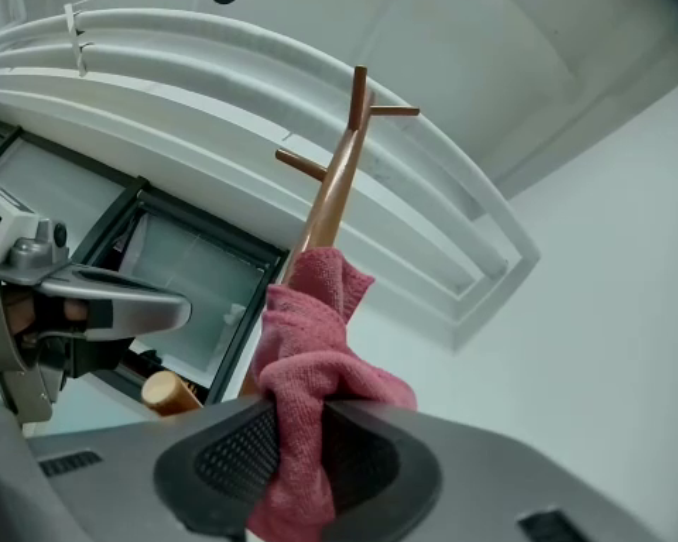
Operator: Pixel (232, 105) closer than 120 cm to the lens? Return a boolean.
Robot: True
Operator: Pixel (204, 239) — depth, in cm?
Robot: About 99.7 cm
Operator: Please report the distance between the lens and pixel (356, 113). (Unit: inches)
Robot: About 10.3 in
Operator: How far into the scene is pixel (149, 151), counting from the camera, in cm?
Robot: About 68.2 cm
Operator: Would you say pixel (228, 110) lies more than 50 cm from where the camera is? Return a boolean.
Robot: True
